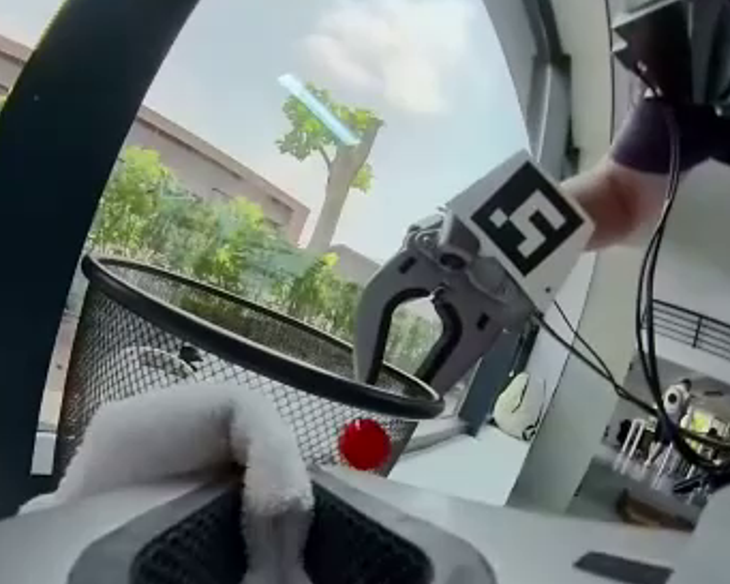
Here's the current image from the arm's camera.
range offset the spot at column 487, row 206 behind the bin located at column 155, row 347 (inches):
3
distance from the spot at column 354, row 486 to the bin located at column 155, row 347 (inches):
4
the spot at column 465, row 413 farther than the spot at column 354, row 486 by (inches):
48
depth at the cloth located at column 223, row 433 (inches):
3
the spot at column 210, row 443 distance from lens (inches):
3
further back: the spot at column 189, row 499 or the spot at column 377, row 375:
spot at column 377, row 375
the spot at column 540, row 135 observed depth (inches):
57
